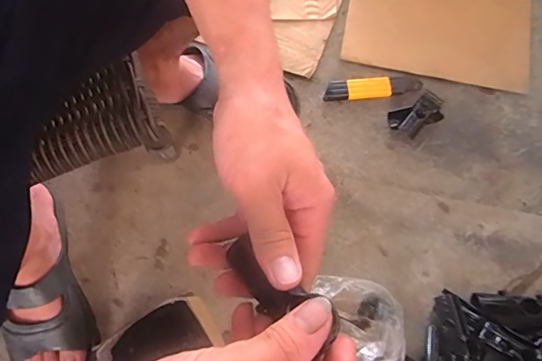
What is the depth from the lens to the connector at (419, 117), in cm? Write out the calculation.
Opposite edges: (390, 130), (441, 99)
Physical size parallel to the image plane ≈ 9.1 cm
Size in the image = √((441 - 390)² + (130 - 99)²) = 60 px
Focal length ≈ 460 px
Distance from the camera = focal length × physical size / size in the image = 460 × 9.1 / 60 = 69.8 cm
